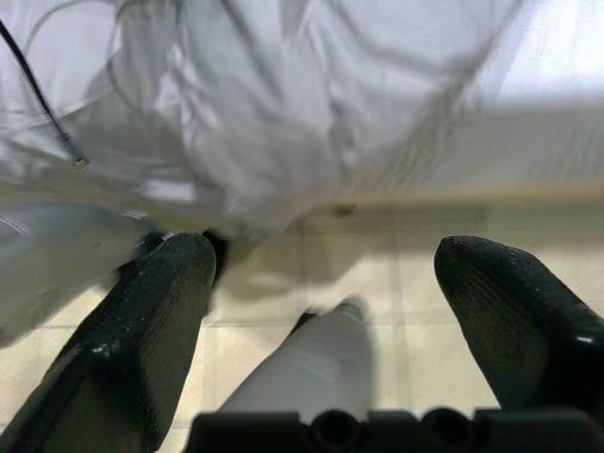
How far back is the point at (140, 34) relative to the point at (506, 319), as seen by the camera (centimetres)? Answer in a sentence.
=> Along the optical axis, the point at (140, 34) is offset behind the point at (506, 319) by 27.5 cm.
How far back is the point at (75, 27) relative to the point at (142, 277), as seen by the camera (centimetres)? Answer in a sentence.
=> Along the optical axis, the point at (75, 27) is offset behind the point at (142, 277) by 27.5 cm.
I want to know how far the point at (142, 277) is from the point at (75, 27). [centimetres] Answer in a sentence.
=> A straight line from the point at (142, 277) to the point at (75, 27) would be 37.7 cm long.
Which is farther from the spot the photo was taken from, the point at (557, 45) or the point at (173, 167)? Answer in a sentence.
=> Looking at the point at (557, 45) and the point at (173, 167), the one further back is the point at (173, 167).
